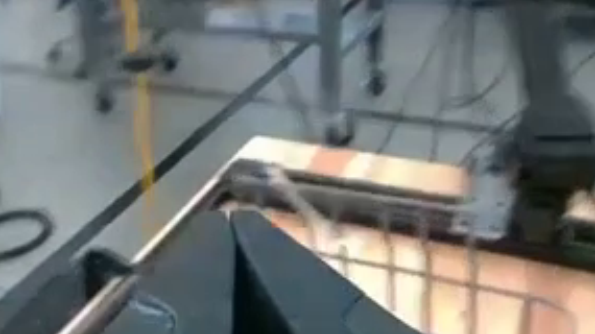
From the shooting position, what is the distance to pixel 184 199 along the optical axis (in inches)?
92.74

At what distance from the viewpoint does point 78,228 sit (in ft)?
7.30

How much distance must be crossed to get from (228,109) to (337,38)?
744mm

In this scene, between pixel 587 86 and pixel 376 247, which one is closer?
pixel 376 247

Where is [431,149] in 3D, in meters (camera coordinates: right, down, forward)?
(0.475, -0.069, 2.612)

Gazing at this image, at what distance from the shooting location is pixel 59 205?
2.36 meters

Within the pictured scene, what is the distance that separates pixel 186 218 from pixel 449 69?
2.62 meters

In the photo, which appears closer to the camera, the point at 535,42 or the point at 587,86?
the point at 535,42

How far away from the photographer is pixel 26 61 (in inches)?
144.40

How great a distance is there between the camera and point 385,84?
313.2cm

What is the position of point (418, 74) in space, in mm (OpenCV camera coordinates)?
(540, -433, 3243)

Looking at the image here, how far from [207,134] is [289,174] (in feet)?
6.33

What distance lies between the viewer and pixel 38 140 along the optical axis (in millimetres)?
2821

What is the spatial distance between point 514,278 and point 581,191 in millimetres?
119

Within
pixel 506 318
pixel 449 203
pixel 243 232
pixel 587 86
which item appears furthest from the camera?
pixel 587 86

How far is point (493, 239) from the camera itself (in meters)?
0.80

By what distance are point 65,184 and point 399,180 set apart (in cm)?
185.9

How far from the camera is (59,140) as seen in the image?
9.232ft

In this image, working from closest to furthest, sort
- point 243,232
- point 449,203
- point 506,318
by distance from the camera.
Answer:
1. point 243,232
2. point 506,318
3. point 449,203

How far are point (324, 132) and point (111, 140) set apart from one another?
0.89m

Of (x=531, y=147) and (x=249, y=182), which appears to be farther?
(x=249, y=182)

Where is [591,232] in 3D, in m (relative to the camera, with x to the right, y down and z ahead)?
(0.305, 0.068, 0.784)

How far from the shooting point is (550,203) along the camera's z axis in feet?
2.52
